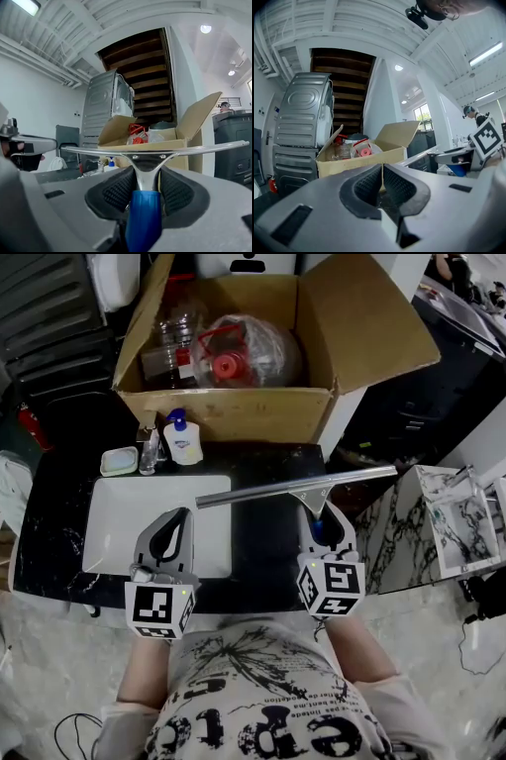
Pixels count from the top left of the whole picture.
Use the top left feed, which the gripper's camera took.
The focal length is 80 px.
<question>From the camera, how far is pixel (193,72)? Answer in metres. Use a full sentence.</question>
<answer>From the look of it, pixel (193,72) is 0.471 m from the camera.</answer>
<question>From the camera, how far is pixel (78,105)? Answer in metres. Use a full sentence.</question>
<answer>From the look of it, pixel (78,105) is 2.539 m from the camera.</answer>
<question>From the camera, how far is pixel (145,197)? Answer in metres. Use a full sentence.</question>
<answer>From the look of it, pixel (145,197) is 0.069 m from the camera.</answer>
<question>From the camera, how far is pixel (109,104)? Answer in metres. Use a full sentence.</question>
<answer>From the look of it, pixel (109,104) is 0.919 m from the camera.</answer>
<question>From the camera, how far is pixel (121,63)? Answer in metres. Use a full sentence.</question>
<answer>From the look of it, pixel (121,63) is 1.507 m from the camera.</answer>
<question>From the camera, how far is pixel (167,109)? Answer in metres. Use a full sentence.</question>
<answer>From the look of it, pixel (167,109) is 2.030 m from the camera.</answer>
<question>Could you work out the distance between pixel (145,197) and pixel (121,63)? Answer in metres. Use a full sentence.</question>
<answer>The distance separating pixel (145,197) and pixel (121,63) is roughly 1.958 m.</answer>
